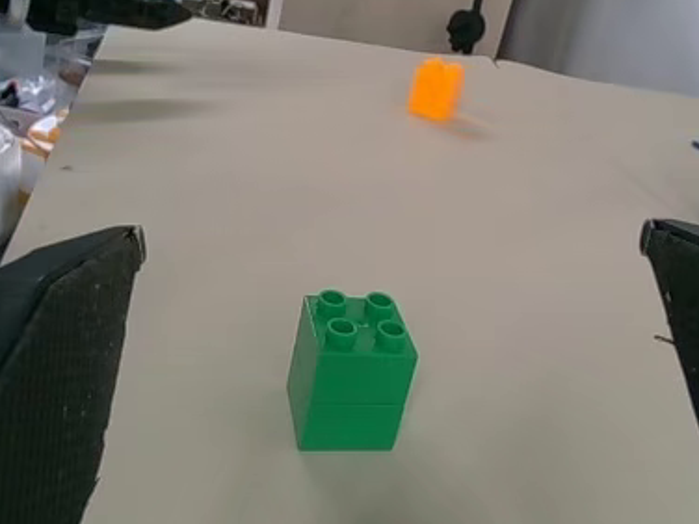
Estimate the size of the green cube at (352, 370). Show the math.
Actual size ≈ 4.9 cm
Edges: (352, 296), (352, 450)
Apparent size = 450 − 296 = 154 px
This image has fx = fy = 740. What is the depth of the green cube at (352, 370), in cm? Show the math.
Depth = focal length × actual size / apparent size = 740 × 4.9 / 154 = 23.5 cm
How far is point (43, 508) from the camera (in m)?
0.070
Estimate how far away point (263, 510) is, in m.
0.207
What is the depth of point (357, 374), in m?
0.226
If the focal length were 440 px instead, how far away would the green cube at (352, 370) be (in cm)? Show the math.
Depth = focal length × actual size / apparent size = 440 × 4.9 / 154 = 14.0 cm
